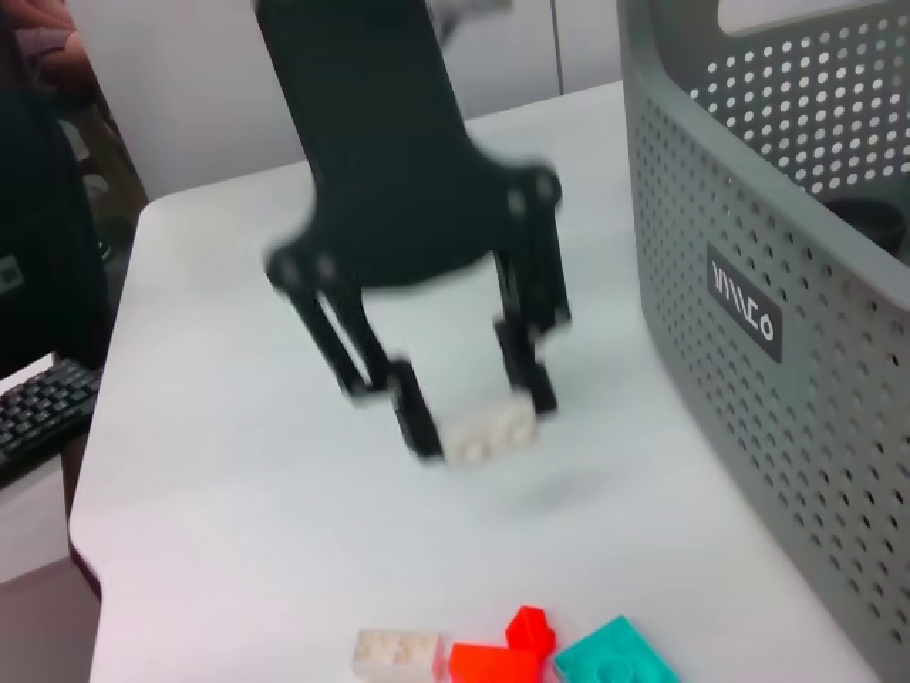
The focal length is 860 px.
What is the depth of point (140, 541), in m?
0.398
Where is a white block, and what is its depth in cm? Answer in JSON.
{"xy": [387, 655], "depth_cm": 31.3}
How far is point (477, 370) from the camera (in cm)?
45.3
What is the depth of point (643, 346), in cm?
44.3
